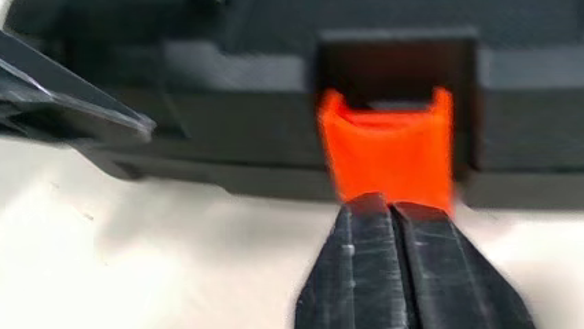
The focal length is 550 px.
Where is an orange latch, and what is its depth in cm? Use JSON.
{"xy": [386, 147], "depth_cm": 12.2}
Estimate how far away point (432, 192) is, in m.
0.13
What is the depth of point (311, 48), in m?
0.12
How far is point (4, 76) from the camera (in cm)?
10.2
